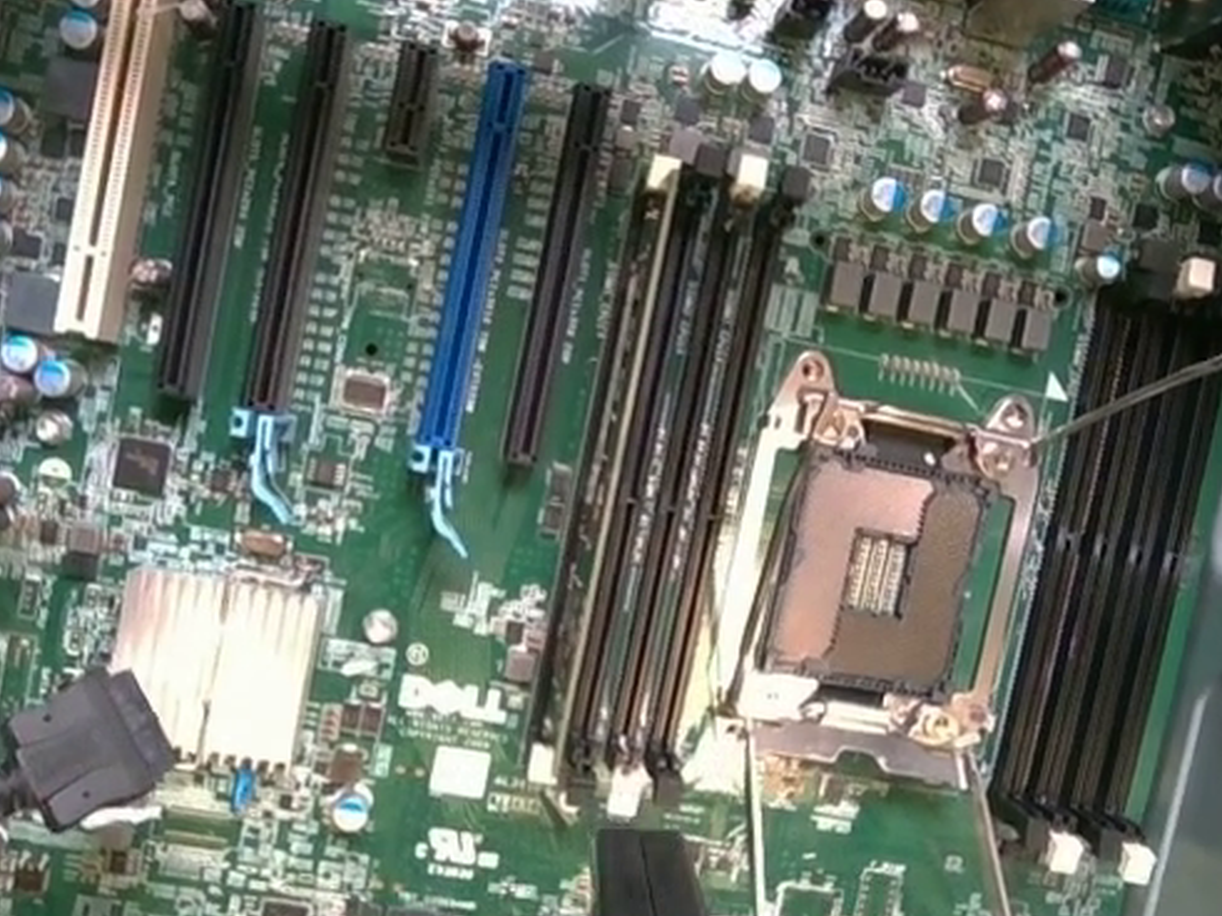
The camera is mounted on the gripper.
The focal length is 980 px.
**Question:** If the photo were rotated 90 degrees clockwise, would the socket appear above or below the black plug?
**Answer:** below

**Question:** Which direction, right or left, in the image should the silver finned block at pixel (217, 660) be carried to place it onto the socket?
**Answer:** right

